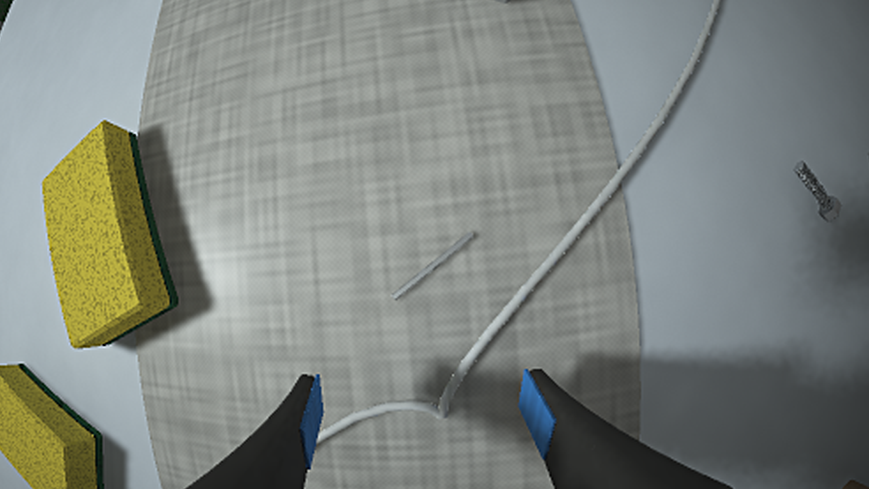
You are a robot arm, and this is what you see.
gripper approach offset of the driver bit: 3.9 centimeters
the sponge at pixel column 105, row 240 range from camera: 16.1 centimeters
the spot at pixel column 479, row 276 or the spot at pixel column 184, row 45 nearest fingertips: the spot at pixel column 479, row 276
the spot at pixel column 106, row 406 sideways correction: 18.5 centimeters left
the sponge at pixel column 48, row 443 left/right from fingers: 22.0 centimeters left
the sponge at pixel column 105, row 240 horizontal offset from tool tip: 15.1 centimeters left
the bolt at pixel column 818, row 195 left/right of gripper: right
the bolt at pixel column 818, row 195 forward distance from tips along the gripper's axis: 0.8 centimeters
